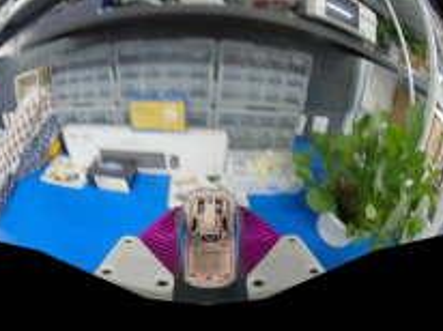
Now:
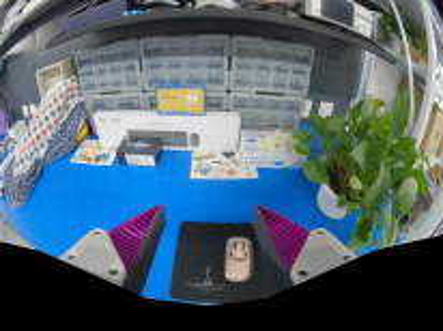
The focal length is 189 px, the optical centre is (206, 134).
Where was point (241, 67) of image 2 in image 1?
[229, 77]
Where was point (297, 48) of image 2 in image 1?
[293, 55]
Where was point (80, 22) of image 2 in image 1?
[55, 23]
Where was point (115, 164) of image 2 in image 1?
[85, 186]
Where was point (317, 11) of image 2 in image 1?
[321, 10]
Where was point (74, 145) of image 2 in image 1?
[46, 161]
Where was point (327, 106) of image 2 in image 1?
[322, 121]
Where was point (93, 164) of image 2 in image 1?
[63, 184]
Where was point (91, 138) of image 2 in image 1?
[63, 155]
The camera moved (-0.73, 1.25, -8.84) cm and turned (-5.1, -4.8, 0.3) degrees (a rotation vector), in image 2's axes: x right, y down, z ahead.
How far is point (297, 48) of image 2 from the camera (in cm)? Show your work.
Same point in image 1: (293, 55)
Lens distortion: too large to triangulate
Depth by eye ≈ 50.5 cm
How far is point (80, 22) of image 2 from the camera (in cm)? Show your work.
Same point in image 1: (55, 23)
Lens distortion: too large to triangulate
Depth by eye ≈ 41.5 cm
